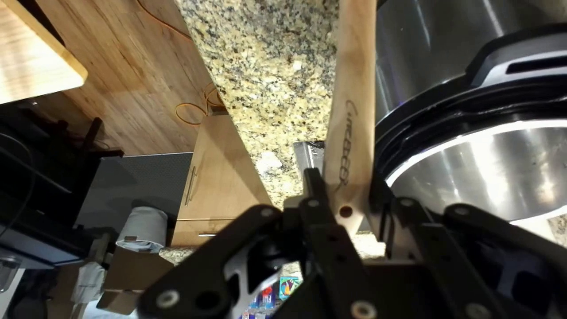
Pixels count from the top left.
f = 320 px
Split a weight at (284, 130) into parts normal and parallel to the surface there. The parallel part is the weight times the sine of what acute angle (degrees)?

0 degrees

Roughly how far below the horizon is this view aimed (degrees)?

31 degrees

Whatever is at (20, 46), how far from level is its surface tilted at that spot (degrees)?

5 degrees

